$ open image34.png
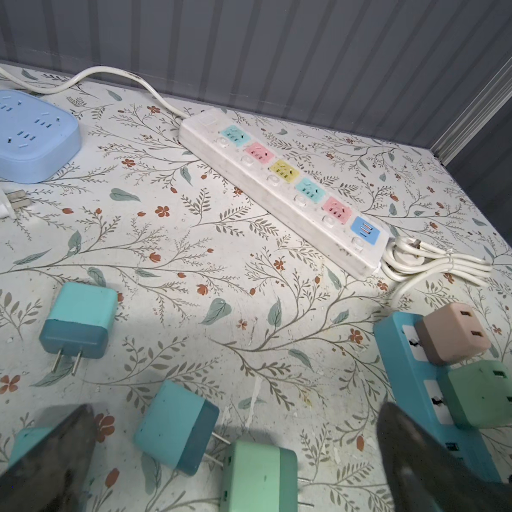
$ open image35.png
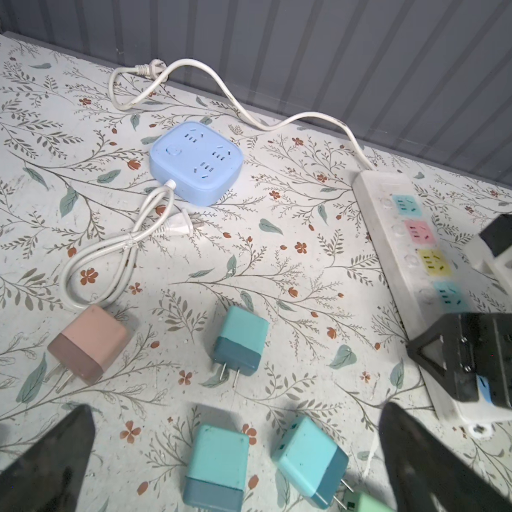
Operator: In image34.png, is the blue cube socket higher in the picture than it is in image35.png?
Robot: No
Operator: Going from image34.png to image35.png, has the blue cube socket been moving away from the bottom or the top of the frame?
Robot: The bottom
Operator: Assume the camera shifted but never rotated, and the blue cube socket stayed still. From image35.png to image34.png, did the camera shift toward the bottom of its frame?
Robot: No
